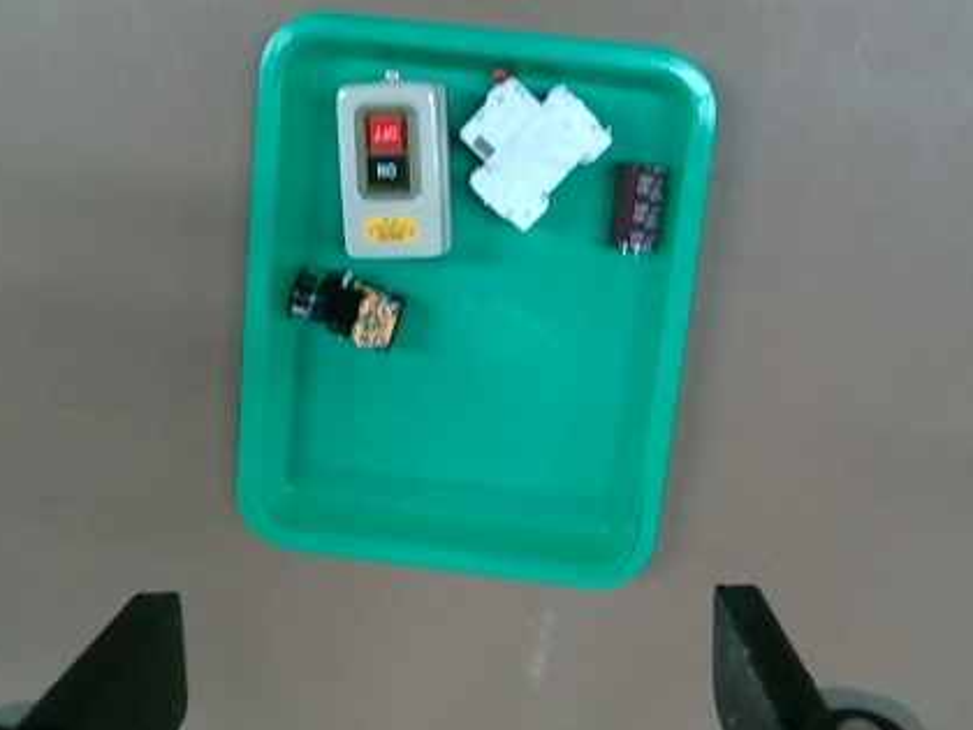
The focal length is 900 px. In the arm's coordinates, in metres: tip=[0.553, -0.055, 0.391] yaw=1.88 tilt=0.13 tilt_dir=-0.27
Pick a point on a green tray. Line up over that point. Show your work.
Green tray: pixel (457, 464)
Where the gripper would land: (537, 242)
Offset right in the picture: about -0.053 m
Offset up in the picture: about -0.144 m
Picture right, in the arm's axes = (cos(yaw), sin(yaw)) = (cos(1.88), sin(1.88)) = (-0.304, 0.953)
Picture up, in the arm's axes = (-sin(yaw), cos(yaw)) = (-0.953, -0.304)
Move = offset right * picture right + offset up * picture up = -0.053 * (-0.304, 0.953) + (-0.144) * (-0.953, -0.304) = (0.153, -0.007) m
Goal = tip + move = (0.553, -0.055) + (0.153, -0.007) = (0.706, -0.062) m
Distance to move = sqrt(0.153^2 + (-0.007)^2) = 0.153 m
Lined up already (within 0.02 m)? 0.153 >= 0.02, so no
